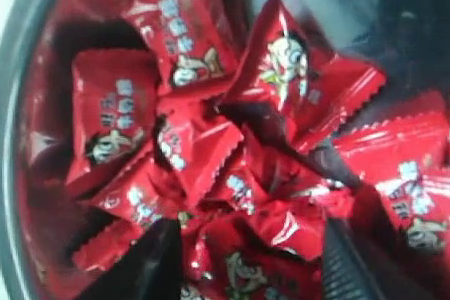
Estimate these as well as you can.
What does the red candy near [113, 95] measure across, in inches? 0.8 inches
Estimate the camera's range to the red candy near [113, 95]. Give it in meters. 0.130 meters
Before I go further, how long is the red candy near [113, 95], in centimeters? 3.6 centimeters
